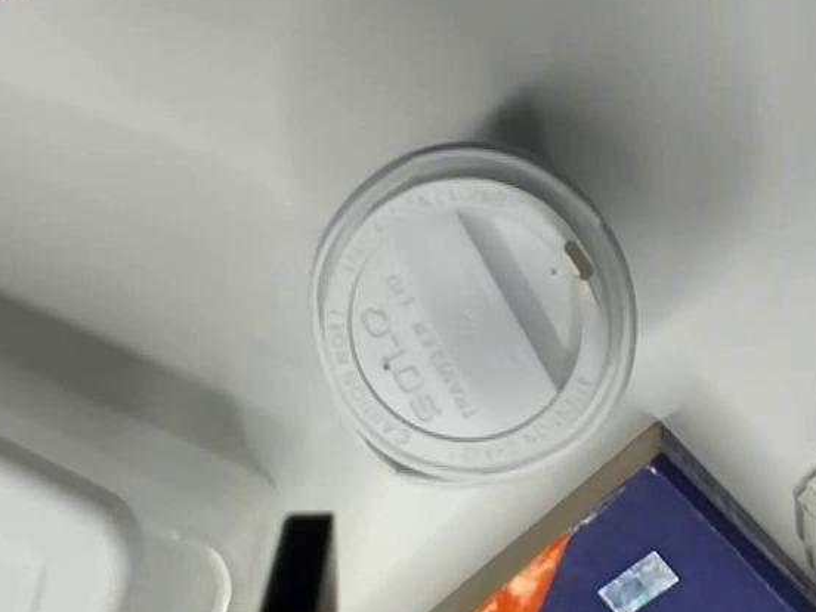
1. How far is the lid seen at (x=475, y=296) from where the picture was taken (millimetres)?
That's 278 millimetres.
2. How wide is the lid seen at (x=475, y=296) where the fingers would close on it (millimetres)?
Just about 84 millimetres.
